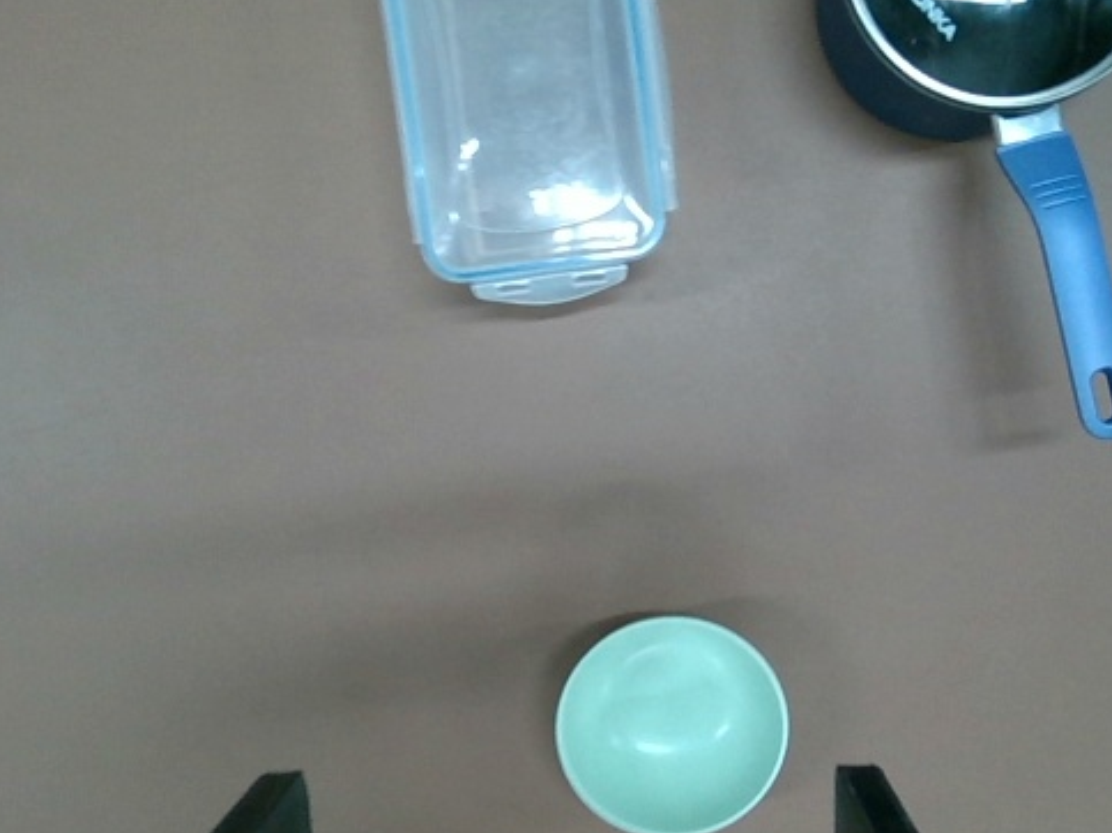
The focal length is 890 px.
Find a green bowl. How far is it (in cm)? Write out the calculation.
Pixel: (675, 714)
Opposite edges: (592, 650), (752, 809)
Size in pixels = √((752 − 592)² + (809 − 650)²) = 226 px
Real size ≈ 13.4 cm
Depth = focal length × real size / size in pixels = 890 × 13.4 / 226 = 52.8 cm
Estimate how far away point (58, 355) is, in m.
0.537
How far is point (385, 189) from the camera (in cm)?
52.5
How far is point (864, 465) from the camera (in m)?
0.542
